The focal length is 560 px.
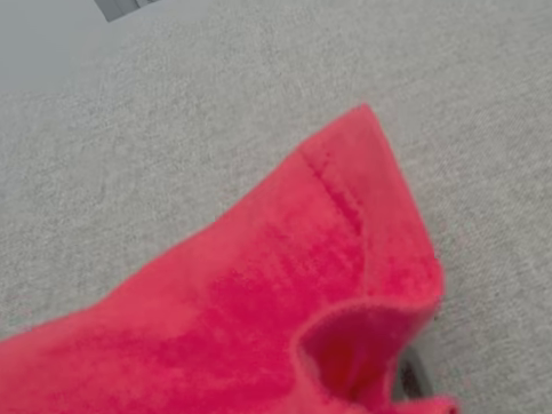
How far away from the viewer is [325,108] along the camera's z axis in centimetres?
18.3

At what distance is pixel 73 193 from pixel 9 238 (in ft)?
0.08

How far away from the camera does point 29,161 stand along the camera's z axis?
232 millimetres

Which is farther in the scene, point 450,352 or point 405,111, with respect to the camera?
point 405,111

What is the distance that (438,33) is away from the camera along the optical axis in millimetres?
194

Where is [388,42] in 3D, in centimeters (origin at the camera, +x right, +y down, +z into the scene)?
(4.0, -5.8, 20.2)

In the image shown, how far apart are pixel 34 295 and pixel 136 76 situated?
0.12 meters

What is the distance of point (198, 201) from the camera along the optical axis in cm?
17.1

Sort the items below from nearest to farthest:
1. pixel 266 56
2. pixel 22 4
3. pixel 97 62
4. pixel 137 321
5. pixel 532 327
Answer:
1. pixel 532 327
2. pixel 137 321
3. pixel 266 56
4. pixel 97 62
5. pixel 22 4

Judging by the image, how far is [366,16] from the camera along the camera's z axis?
22.2cm

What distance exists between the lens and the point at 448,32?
0.635 ft

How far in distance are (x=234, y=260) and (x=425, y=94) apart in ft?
0.28

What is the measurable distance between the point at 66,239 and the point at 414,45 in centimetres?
12.9

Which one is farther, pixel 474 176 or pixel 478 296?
pixel 474 176

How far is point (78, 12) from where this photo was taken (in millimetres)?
646

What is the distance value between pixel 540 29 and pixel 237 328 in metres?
0.14

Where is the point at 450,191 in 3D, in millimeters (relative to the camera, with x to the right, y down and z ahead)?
(44, -4, 139)

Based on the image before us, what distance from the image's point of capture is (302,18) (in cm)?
23.9

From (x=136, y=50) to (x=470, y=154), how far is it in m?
0.19

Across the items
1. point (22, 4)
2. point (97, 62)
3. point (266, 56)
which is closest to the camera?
point (266, 56)

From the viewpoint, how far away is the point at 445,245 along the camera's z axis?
0.13 metres

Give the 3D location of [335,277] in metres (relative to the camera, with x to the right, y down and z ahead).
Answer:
(0.013, 0.015, 0.120)

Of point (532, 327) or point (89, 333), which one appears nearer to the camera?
point (532, 327)
